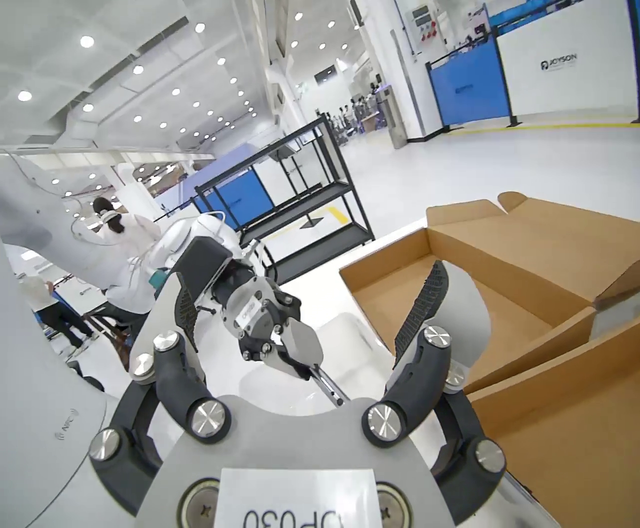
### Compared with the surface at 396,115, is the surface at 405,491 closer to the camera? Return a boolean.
true

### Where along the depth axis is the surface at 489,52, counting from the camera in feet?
about 8.5 feet

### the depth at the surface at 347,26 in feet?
about 14.8 feet

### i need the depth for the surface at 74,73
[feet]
about 10.1 feet

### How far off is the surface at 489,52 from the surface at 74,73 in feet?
about 17.8 feet

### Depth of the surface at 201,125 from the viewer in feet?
about 17.1 feet

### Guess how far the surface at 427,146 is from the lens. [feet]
about 11.9 feet

